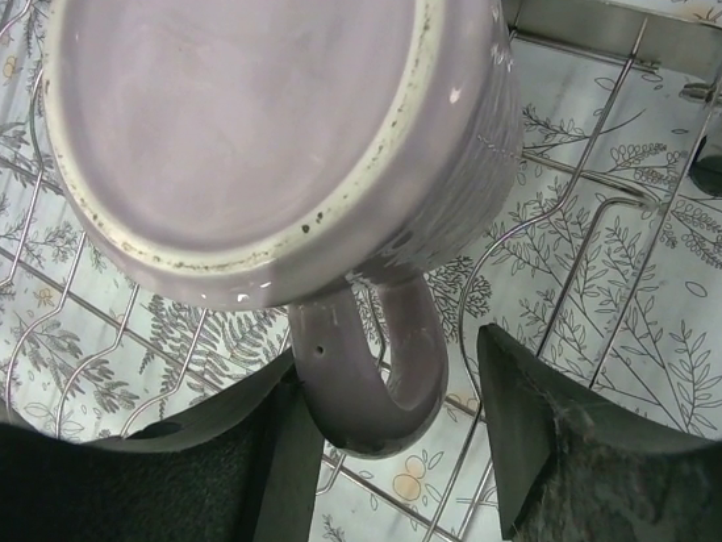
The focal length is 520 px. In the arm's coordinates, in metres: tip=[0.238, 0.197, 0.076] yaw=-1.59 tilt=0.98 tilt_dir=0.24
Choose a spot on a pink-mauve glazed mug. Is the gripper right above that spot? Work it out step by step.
Pink-mauve glazed mug: at (283, 126)
Where the gripper would land: (469, 324)
Error right in the picture ≈ 0.005 m (measured in the arm's xy plane; from this camera angle, the point appears left of the landing spot)
Error up in the picture ≈ 0.038 m
Picture right, in the arm's axes = (cos(yaw), sin(yaw)) = (cos(-1.59), sin(-1.59)) = (-0.019, -1.000)
Picture up, in the arm's axes = (-sin(yaw), cos(yaw)) = (1.000, -0.019)
Move = error right · picture right + error up · picture up = 0.005 · (-0.019, -1.000) + 0.038 · (1.000, -0.019) = (0.038, -0.006) m
Goal = tip + move = (0.238, 0.197) + (0.038, -0.006) = (0.276, 0.191) m
Length of the move = √(0.038² + (-0.006)²) = 0.038 m
Lined up (within 0.02 m)? 0.038 ≥ 0.02, so no
